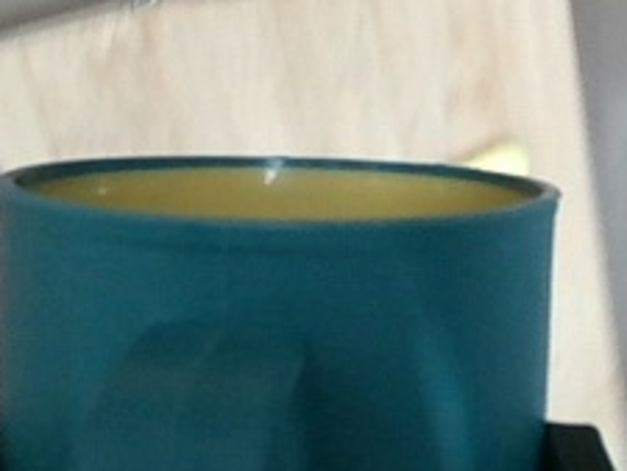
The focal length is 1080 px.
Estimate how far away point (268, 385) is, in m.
0.106
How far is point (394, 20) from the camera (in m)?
0.430
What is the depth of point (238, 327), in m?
0.115
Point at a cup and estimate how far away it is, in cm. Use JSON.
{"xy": [277, 419], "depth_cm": 10.4}
